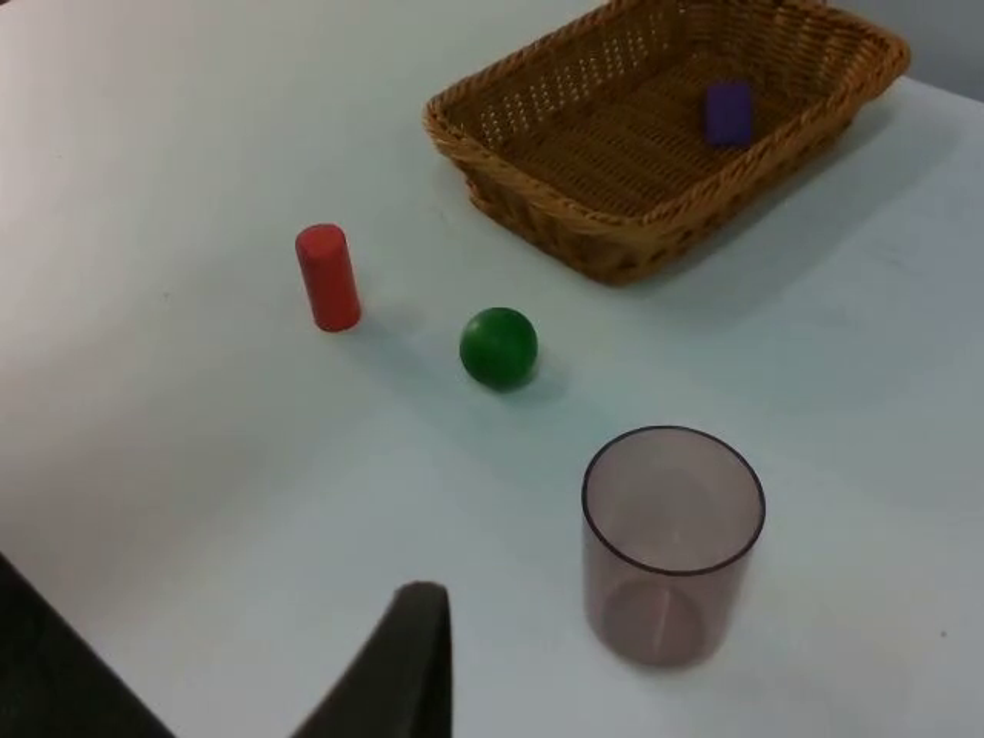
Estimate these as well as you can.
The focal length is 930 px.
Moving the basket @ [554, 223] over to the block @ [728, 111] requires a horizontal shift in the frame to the right.
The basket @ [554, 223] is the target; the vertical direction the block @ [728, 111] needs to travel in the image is down.
